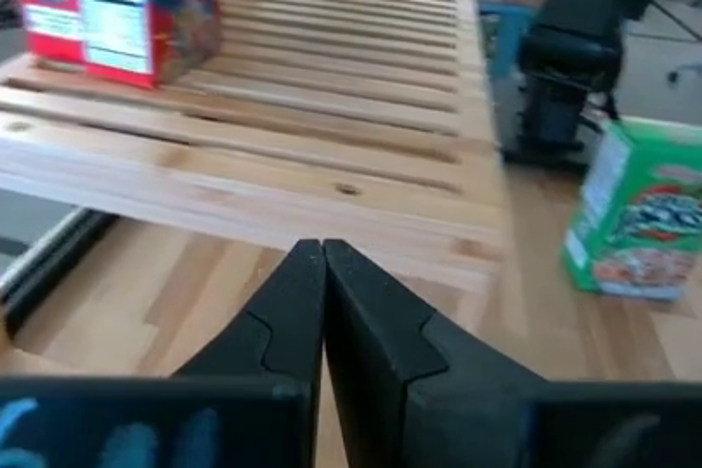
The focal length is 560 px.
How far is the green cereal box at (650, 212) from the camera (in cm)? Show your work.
Real size ≈ 12.9 cm
Opposite edges: (619, 294), (685, 125)
Size in pixels = √((685 - 619)² + (294 - 125)²) = 181 px
Depth = focal length · real size / size in pixels = 560 · 12.9 / 181 = 39.9 cm
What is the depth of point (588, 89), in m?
0.54
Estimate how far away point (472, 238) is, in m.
0.19
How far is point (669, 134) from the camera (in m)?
0.38
